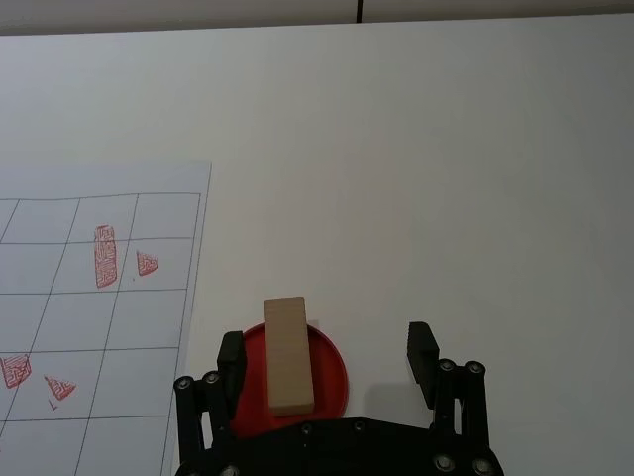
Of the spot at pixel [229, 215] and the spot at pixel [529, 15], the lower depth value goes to the spot at pixel [229, 215].
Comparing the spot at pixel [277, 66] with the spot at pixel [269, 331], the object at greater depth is the spot at pixel [277, 66].
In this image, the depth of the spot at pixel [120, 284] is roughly 22.5 cm.
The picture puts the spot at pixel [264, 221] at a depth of 24.9 cm.
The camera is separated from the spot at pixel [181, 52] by 31.7 cm.
